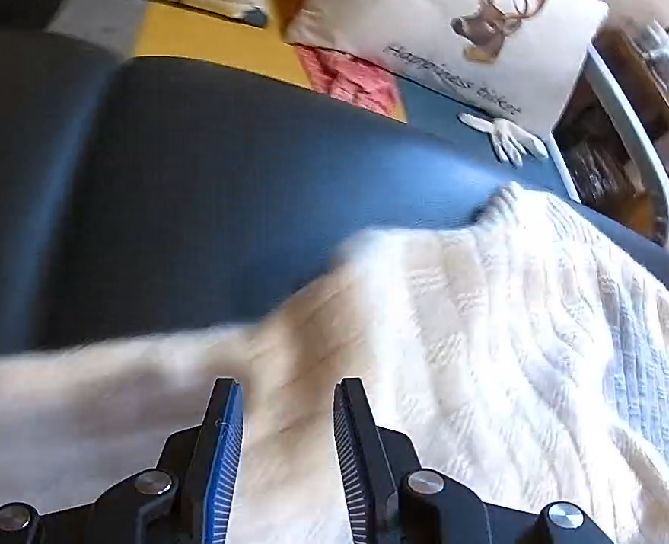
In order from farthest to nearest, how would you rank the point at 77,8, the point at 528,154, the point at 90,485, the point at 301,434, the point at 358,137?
the point at 528,154 > the point at 77,8 > the point at 358,137 > the point at 301,434 > the point at 90,485

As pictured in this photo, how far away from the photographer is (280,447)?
153 mm

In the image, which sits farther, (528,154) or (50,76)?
(528,154)

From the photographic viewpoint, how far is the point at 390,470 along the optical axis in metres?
0.085

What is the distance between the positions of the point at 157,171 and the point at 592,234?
29.9 cm

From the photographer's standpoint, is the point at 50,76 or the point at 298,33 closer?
the point at 50,76

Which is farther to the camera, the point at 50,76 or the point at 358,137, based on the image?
the point at 358,137

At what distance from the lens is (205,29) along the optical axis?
0.536 m

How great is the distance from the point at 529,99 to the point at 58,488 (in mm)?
806

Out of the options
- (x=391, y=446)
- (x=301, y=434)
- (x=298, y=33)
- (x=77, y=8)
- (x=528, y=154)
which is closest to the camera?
(x=391, y=446)

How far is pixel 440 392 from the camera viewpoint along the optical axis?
192 mm

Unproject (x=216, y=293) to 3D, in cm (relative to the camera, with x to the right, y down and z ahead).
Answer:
(-4.7, 0.9, 18.5)

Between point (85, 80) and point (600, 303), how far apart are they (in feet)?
1.131

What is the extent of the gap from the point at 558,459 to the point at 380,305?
0.382ft

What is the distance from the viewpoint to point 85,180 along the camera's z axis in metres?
0.184

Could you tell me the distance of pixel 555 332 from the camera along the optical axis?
0.245 metres

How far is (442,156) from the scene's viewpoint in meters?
0.295

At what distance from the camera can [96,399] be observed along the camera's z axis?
141 mm

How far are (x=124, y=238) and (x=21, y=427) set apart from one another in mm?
87

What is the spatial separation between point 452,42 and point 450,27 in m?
0.025

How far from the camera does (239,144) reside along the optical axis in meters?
0.228

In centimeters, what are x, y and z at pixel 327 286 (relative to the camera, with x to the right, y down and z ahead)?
(-0.3, 0.6, 18.8)

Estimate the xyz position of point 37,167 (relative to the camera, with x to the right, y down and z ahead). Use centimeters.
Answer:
(-13.0, -4.7, 17.5)
